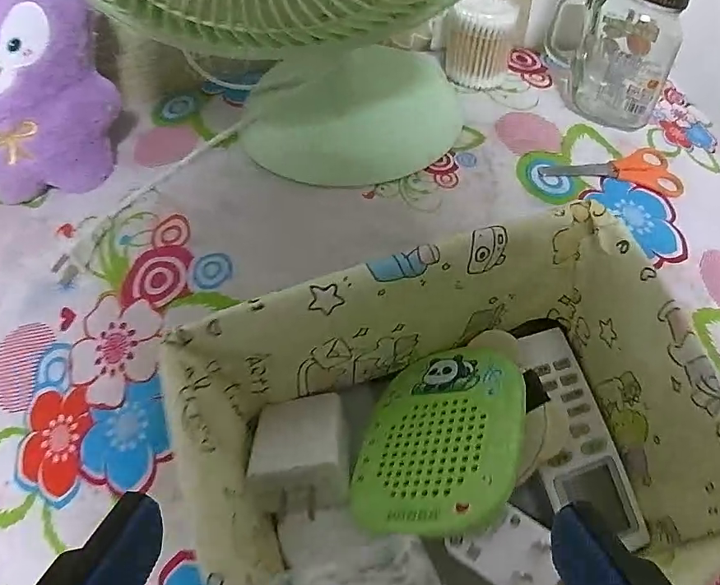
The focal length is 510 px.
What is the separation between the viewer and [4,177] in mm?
325

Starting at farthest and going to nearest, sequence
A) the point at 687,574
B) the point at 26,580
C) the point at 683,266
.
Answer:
1. the point at 683,266
2. the point at 26,580
3. the point at 687,574

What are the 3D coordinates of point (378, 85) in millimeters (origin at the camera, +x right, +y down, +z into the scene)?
(14, -161, 369)

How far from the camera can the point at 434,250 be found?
0.188 metres

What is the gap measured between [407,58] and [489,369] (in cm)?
29.7

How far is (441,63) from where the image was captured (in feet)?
1.401

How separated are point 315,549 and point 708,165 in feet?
1.422

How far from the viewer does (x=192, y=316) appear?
0.292 meters

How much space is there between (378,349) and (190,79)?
340 millimetres

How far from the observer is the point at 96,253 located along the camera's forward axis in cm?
32.3

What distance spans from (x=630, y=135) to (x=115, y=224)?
1.381 ft

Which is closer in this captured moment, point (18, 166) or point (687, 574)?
point (687, 574)

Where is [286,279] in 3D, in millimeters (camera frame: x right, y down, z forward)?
(-44, -8, 304)

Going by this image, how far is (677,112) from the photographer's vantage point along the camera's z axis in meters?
0.405

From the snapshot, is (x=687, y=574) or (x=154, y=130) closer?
(x=687, y=574)

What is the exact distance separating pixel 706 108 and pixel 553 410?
62.0 cm

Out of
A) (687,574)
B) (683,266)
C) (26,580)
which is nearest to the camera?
(687,574)

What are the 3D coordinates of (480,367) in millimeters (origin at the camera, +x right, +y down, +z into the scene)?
(52, 32, 212)

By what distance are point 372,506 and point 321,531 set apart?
3.1 centimetres

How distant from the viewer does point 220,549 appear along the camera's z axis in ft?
0.453

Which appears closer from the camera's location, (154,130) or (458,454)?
(458,454)

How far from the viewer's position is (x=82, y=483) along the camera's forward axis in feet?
0.778

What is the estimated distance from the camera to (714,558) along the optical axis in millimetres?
122
